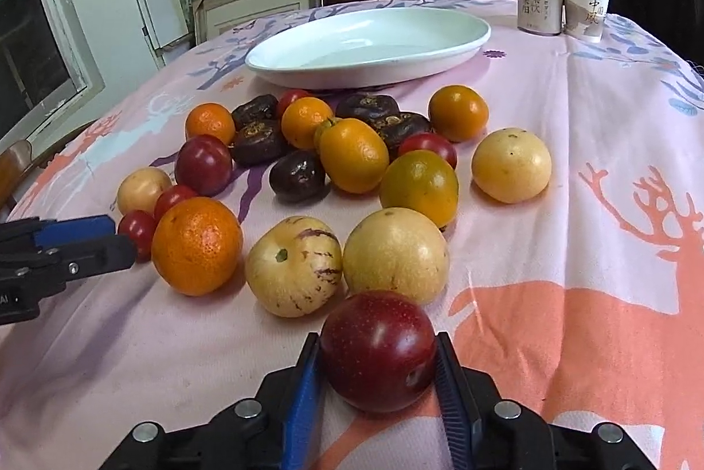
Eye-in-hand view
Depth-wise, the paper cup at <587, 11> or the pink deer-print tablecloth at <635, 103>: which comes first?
the pink deer-print tablecloth
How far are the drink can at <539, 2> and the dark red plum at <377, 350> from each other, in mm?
485 mm
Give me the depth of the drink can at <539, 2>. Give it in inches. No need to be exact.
14 in
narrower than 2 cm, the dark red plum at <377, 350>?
no
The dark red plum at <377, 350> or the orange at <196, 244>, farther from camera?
the orange
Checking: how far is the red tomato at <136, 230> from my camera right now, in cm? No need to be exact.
18 cm
